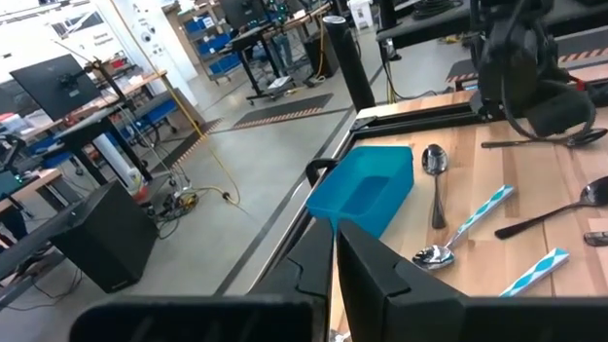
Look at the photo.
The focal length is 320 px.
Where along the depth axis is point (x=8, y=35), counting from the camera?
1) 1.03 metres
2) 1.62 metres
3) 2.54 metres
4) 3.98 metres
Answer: 4
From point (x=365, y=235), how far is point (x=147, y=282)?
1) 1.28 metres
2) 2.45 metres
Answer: 2
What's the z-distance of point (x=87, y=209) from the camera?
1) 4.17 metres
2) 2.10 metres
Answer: 2
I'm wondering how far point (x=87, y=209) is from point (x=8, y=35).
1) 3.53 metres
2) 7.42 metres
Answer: 1
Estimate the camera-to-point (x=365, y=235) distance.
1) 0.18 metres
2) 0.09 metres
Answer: 2
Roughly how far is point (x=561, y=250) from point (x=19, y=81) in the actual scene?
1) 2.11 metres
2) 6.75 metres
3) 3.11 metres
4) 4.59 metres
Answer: 3
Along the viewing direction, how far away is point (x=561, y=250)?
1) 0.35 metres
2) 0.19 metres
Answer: 1
